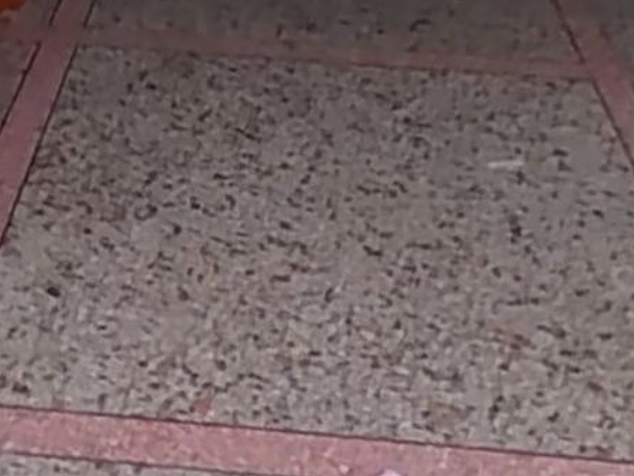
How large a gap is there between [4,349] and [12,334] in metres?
0.029

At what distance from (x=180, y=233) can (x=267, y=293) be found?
0.496 ft

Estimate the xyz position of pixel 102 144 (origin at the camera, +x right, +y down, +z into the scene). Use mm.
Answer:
(-315, -137, 1534)

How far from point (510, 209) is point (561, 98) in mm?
330

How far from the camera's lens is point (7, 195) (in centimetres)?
143.2

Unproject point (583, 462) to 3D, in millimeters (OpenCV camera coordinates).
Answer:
(276, 234, 1175)

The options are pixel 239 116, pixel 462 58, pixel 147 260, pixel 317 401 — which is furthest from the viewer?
pixel 462 58

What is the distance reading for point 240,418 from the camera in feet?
3.801

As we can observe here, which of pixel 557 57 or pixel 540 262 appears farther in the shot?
pixel 557 57

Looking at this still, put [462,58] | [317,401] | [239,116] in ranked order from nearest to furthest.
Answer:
[317,401] < [239,116] < [462,58]

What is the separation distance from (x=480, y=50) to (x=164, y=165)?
2.074 feet

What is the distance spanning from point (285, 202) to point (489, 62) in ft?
1.785

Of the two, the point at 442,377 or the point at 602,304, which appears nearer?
the point at 442,377

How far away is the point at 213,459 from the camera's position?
1.115 m

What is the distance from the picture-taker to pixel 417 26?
186.1cm

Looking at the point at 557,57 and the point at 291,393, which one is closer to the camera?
the point at 291,393

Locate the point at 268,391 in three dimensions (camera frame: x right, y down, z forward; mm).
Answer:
(-55, 171, 1193)

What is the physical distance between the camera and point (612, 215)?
150.9cm

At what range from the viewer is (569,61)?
1829 millimetres

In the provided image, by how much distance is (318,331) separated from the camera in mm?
1285

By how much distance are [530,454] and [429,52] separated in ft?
2.855

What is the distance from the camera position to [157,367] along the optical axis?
120.1 cm

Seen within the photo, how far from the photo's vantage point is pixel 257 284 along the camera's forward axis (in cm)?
133.5
